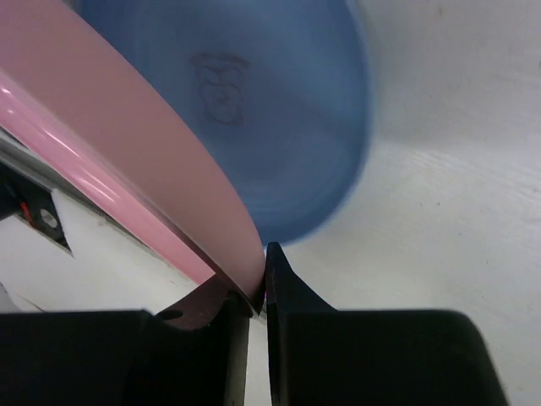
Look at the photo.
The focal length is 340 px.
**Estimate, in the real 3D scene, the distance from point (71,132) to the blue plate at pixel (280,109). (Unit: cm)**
I'd say 13.6 centimeters.

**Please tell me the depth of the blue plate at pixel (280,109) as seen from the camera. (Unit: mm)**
Somewhere near 188 millimeters.

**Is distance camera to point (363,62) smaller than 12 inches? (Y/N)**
Y.

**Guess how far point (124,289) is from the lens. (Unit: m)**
0.446 meters, roughly.

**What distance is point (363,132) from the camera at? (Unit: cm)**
I'd estimate 17.2 centimeters.

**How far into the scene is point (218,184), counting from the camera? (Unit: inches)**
Maybe 3.6 inches.

